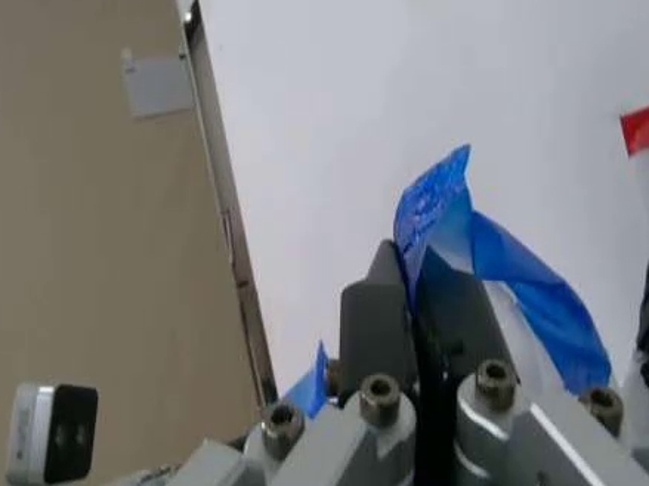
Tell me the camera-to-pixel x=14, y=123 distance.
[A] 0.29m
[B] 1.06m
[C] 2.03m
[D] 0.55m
[C] 2.03m
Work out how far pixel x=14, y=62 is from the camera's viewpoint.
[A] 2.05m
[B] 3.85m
[A] 2.05m
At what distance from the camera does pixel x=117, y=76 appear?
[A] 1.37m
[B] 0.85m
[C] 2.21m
[C] 2.21m
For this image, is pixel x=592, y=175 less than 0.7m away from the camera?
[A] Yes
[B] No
[A] Yes
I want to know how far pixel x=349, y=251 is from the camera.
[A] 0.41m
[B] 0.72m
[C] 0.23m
[B] 0.72m
